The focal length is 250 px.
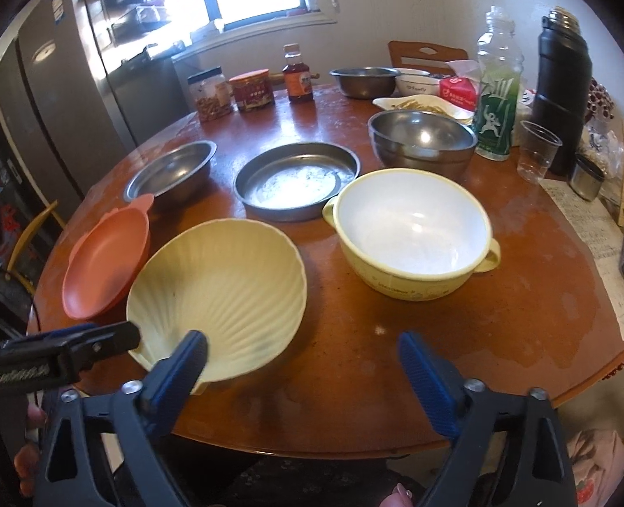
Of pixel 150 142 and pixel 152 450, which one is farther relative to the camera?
pixel 150 142

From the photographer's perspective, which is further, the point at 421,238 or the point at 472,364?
the point at 421,238

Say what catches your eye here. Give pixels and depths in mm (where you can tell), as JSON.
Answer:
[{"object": "plastic cup", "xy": [537, 151]}, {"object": "pale yellow shell-shaped dish", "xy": [224, 289], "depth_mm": 195}, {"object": "green bottle", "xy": [496, 100], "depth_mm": 218}, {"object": "black flask", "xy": [562, 87]}, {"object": "steel bowl", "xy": [364, 81], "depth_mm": 447}]

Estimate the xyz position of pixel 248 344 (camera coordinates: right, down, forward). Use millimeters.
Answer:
(-42, 61, 158)

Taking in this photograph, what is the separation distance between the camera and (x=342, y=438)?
117mm

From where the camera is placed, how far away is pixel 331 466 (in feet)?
0.632

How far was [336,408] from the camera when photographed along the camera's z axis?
129mm

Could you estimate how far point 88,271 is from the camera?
219mm

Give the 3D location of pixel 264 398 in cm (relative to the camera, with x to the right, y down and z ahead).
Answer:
(-3.0, 9.1, 13.9)

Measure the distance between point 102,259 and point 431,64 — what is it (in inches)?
55.30

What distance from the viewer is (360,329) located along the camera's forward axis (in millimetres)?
162

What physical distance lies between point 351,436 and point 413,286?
9.5 cm

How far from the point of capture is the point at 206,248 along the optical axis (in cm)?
21.1

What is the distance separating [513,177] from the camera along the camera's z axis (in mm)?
252

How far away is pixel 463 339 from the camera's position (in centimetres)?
14.3

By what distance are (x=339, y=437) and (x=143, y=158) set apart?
65.7cm

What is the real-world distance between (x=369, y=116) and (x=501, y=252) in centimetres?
34.6

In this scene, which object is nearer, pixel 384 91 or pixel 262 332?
pixel 262 332
